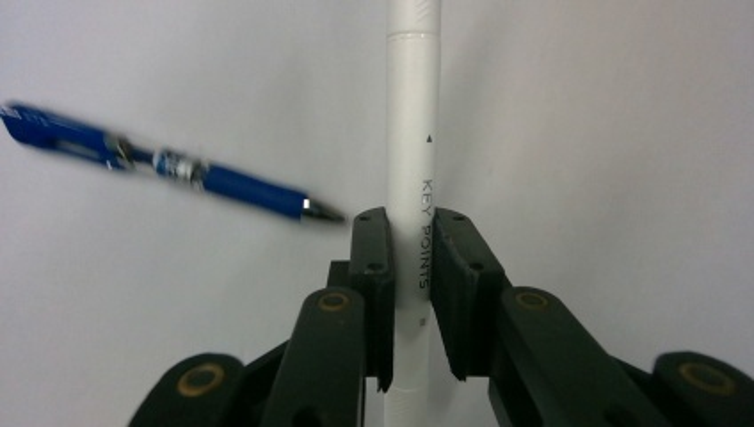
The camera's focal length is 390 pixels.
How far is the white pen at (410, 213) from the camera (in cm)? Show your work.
Actual size: about 1.0 cm
Opposite edges: (386, 213), (432, 213)
Size in the image = 432 - 386 = 46 px
Depth = focal length * actual size / size in the image = 390 * 1.0 / 46 = 8.5 cm
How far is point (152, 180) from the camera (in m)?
0.154
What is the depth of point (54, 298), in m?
0.151
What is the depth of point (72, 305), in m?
0.150
